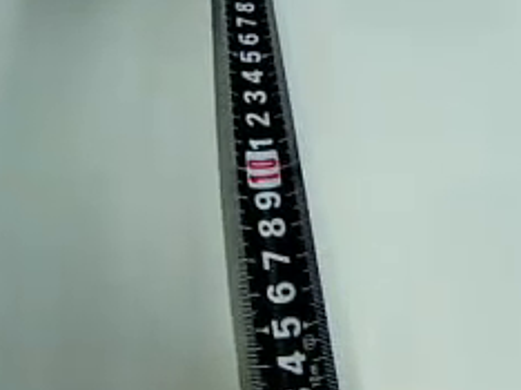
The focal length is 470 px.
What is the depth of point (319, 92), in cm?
17.4
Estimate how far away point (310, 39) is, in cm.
18.5
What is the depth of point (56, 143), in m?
0.167
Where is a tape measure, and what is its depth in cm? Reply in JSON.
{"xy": [281, 326], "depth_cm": 12.7}
